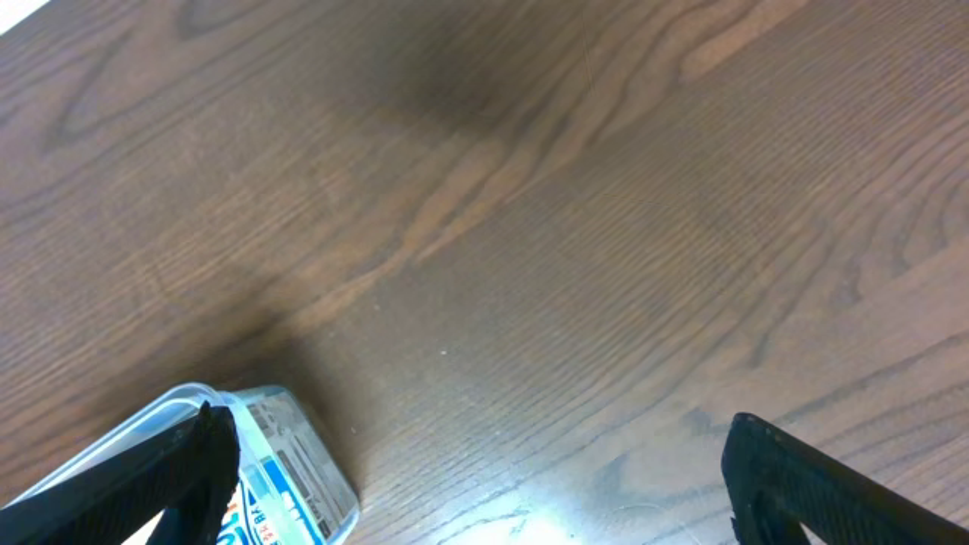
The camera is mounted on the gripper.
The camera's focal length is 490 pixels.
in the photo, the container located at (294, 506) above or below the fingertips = Below
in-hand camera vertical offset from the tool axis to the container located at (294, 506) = 16.2 centimetres down
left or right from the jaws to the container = Left
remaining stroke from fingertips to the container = 12.1 centimetres
